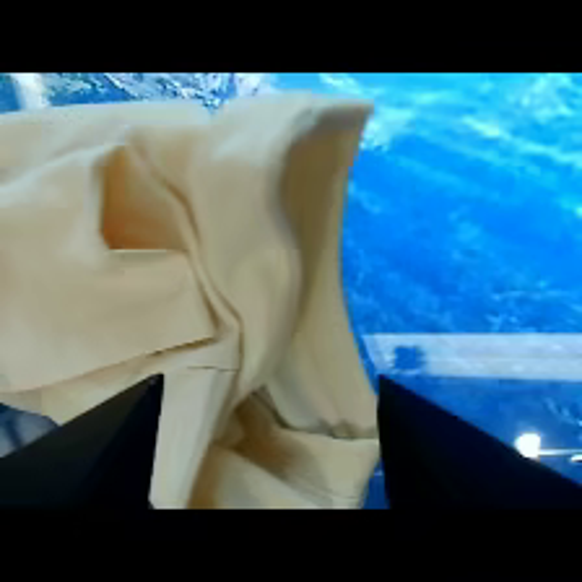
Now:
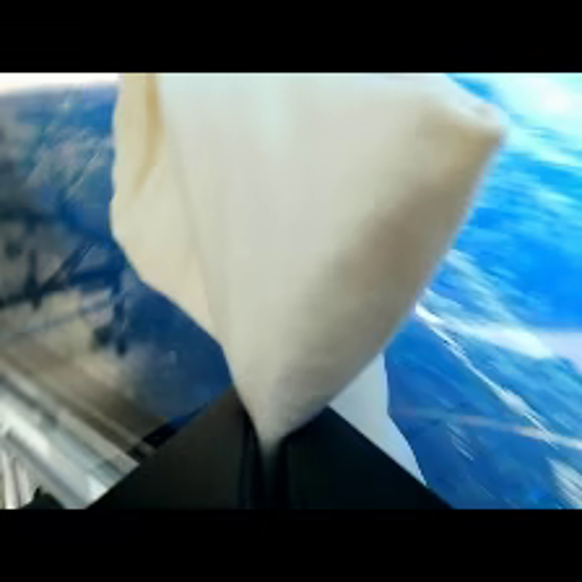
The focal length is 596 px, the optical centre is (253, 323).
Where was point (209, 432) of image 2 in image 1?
on the gripper
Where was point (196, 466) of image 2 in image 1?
on the gripper
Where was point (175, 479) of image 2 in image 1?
on the gripper
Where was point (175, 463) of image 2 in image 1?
on the gripper
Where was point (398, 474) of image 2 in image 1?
on the gripper
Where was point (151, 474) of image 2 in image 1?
on the gripper
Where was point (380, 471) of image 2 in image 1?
on the gripper
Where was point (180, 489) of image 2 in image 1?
on the gripper
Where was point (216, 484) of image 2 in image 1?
on the gripper
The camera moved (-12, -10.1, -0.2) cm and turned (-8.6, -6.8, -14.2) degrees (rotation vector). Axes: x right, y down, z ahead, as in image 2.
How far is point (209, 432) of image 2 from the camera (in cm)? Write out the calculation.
Match in image 1: it moves with the camera, so can't triangulate
Depth by eye: about 12.6 cm
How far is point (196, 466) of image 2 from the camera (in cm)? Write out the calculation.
Match in image 1: it moves with the camera, so can't triangulate
Depth by eye: about 11.1 cm
